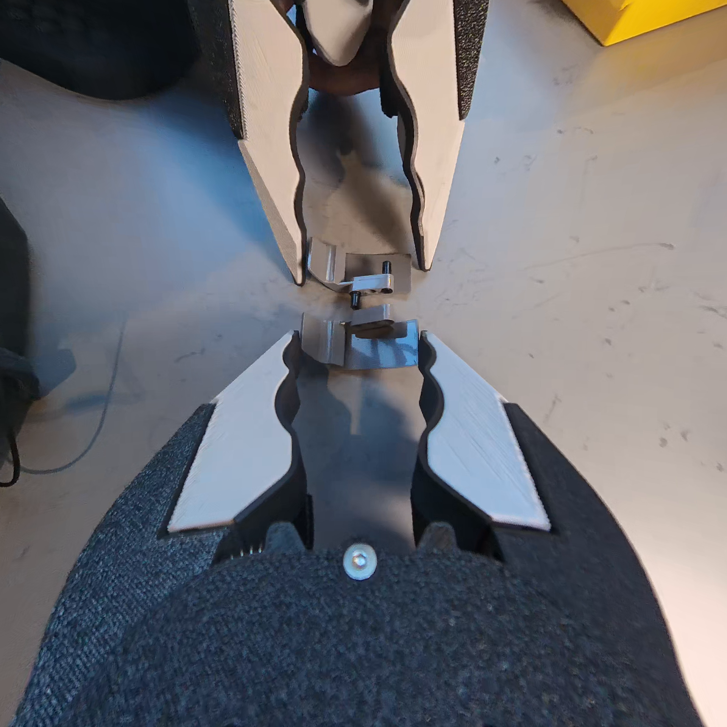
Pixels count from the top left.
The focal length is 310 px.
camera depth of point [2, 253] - 15 cm
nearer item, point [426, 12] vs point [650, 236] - point [426, 12]
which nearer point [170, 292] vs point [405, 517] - point [405, 517]
